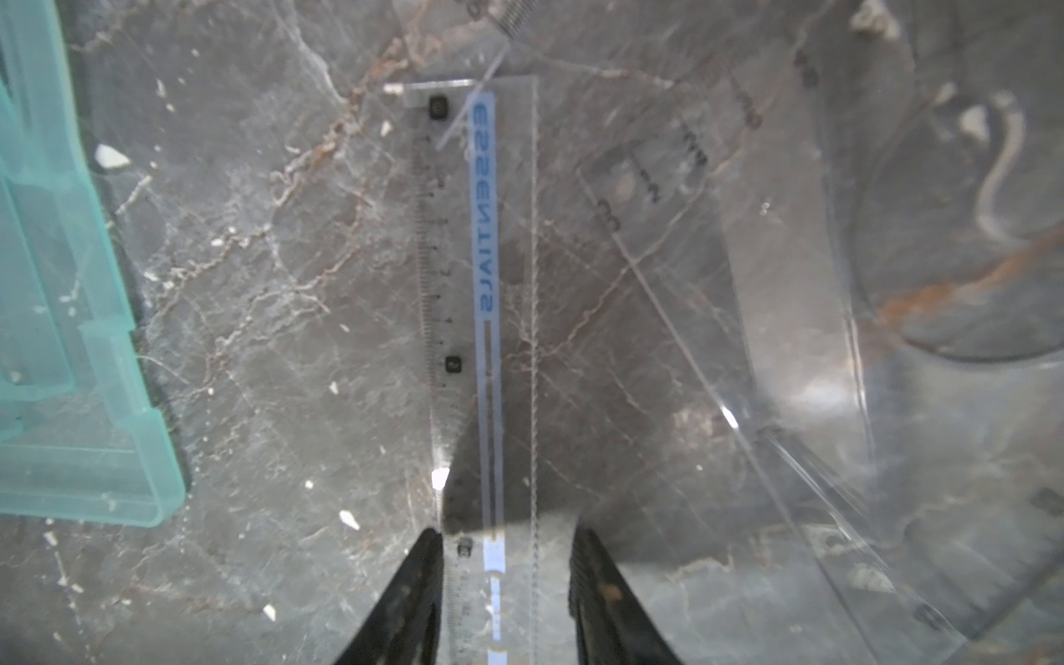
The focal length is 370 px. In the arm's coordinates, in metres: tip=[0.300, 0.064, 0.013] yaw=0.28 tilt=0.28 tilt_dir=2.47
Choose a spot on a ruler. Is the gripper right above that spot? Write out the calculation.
Ruler: pixel (471, 178)
Where the gripper would land: (517, 534)
Gap right in the picture ≈ -0.009 m
Gap up in the picture ≈ 0.083 m
Picture right, in the arm's axes = (cos(yaw), sin(yaw)) = (cos(0.28), sin(0.28)) = (0.961, 0.276)
Picture up, in the arm's axes = (-sin(yaw), cos(yaw)) = (-0.276, 0.961)
Move = gap right × picture right + gap up × picture up = -0.009 × (0.961, 0.276) + 0.083 × (-0.276, 0.961) = (-0.032, 0.077) m
Goal = tip + move = (0.300, 0.064) + (-0.032, 0.077) = (0.268, 0.141) m
Length of the move = √((-0.032)² + 0.077²) = 0.083 m
Lined up (within 0.02 m)? 0.083 ≥ 0.02, so no
